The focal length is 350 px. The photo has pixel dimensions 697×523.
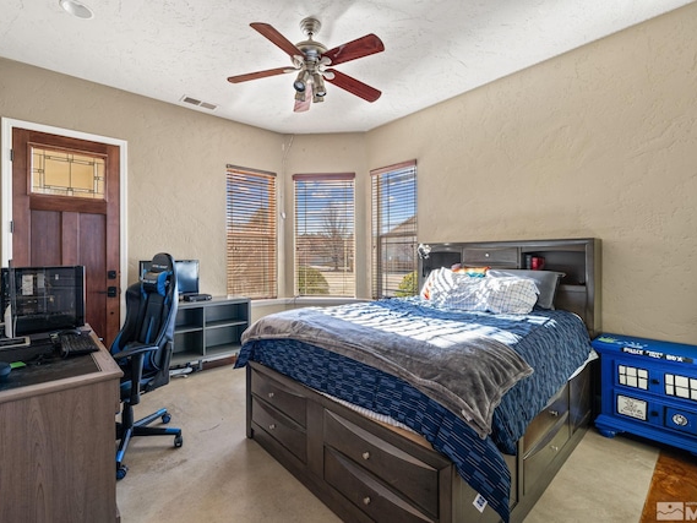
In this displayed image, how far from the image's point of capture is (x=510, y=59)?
10.8ft

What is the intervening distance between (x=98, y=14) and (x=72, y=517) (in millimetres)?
3218

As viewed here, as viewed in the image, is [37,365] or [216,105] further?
[216,105]

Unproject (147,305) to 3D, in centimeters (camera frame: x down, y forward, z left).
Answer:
(33, 264, 152)

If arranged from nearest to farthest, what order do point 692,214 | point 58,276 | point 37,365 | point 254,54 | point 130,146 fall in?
point 37,365 → point 58,276 → point 692,214 → point 254,54 → point 130,146

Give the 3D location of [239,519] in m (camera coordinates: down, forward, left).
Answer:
(1.32, 1.80, 0.56)

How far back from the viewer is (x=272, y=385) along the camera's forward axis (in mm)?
2331

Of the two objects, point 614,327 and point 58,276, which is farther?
point 614,327

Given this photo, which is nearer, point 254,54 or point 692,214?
point 692,214

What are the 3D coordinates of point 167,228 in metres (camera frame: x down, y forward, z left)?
(-0.39, 4.10, 2.12)

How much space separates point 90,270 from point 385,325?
319 cm

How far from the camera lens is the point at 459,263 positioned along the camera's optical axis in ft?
12.7

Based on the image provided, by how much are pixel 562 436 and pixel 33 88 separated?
5231 mm

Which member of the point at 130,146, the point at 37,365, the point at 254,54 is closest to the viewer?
the point at 37,365

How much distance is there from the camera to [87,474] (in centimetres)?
150

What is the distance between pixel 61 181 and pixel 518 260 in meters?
4.52

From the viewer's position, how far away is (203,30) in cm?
279

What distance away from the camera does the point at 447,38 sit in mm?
2953

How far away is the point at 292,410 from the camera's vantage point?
2.18 metres

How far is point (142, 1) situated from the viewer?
2.48m

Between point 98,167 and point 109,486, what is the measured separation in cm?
328

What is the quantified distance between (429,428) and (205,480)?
1.50 m

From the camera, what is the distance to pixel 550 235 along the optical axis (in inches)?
131
